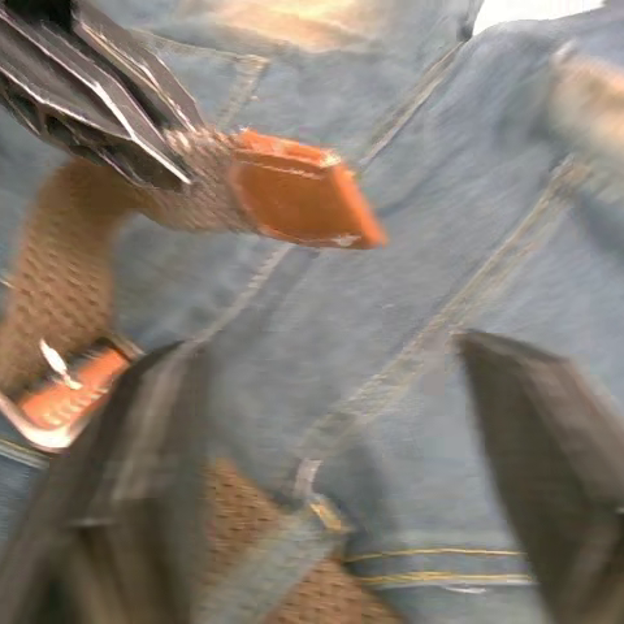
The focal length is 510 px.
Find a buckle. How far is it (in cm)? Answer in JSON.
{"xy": [52, 412], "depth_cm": 15.5}
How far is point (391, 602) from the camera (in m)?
0.149
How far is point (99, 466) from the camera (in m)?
0.063
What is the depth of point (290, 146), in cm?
11.0
